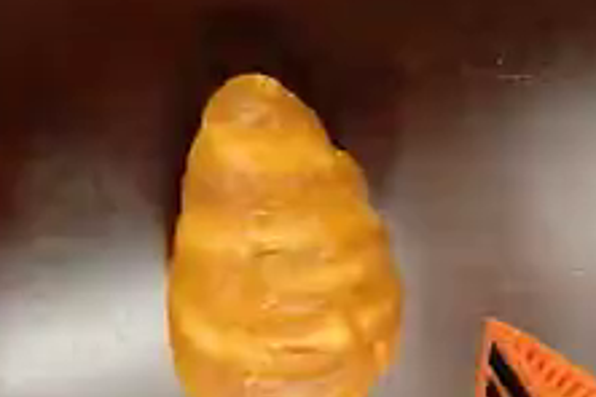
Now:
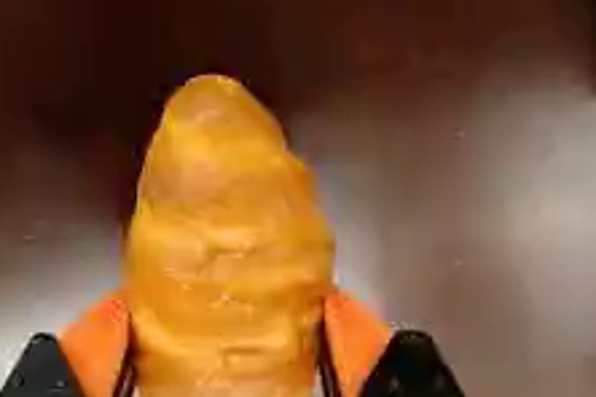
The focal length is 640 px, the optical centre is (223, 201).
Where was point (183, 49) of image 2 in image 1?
[211, 55]
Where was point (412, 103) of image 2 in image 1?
[462, 115]
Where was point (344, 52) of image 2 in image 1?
[390, 59]
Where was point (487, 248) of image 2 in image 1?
[538, 272]
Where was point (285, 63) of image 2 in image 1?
[323, 70]
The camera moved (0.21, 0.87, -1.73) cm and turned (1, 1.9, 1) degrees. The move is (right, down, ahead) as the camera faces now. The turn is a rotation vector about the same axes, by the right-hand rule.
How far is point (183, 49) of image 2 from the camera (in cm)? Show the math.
Same point in image 1: (211, 55)
Lens distortion: small
Without the rotation = (211, 55) rotated by (-1, -1.9, -1) degrees = (187, 67)
Disparity in y = 67 - 49 = 18 px
Pixels from centre = 67 - 201 = -134 px
Depth = (focal length × move down - pixels from centre × move ahead) / disparity = (640 × 0.87 - (-134) × (-1.73)) / 18 = (556.8 - 231.82) / 18 = 324.98 / 18 = 18.1 cm
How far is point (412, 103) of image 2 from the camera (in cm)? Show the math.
Same point in image 1: (462, 115)
Lens distortion: small
Without the rotation = (462, 115) rotated by (-1, -1.9, -1) degrees = (436, 123)
Disparity in x = 436 - 412 = 24 px
Pixels from centre = 436 - 223 = 213 px
Depth = (focal length × move right - pixels from centre × move ahead) / disparity = (640 × 0.21 - 213 × (-1.73)) / 24 = (134.4 - (-368.49)) / 24 = 502.89 / 24 = 21.0 cm
